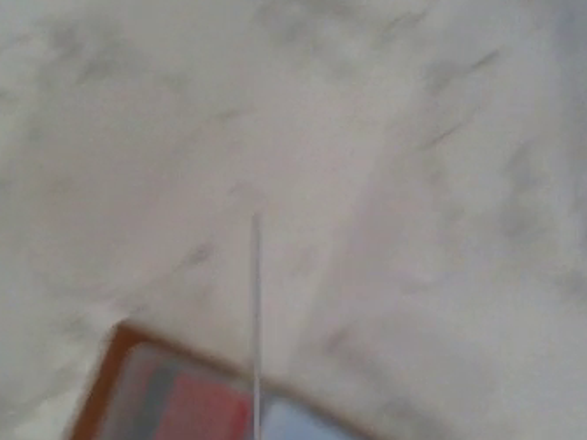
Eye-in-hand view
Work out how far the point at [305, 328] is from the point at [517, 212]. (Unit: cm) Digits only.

10.0

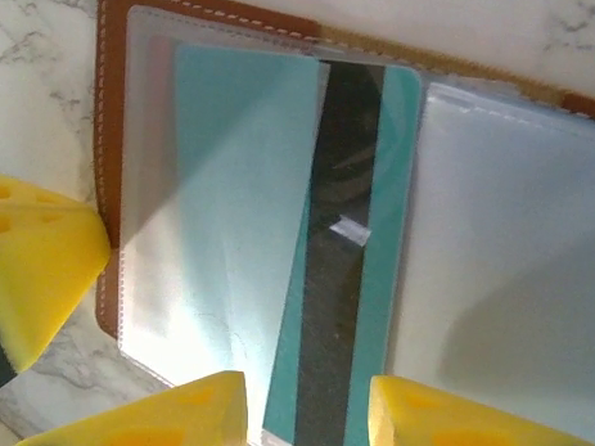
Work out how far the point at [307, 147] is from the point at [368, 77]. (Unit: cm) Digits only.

1.6

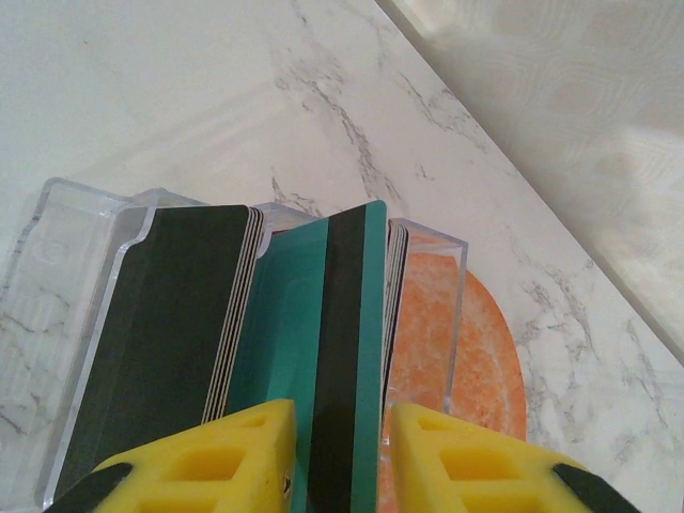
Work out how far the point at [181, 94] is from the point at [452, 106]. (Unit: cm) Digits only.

17.0

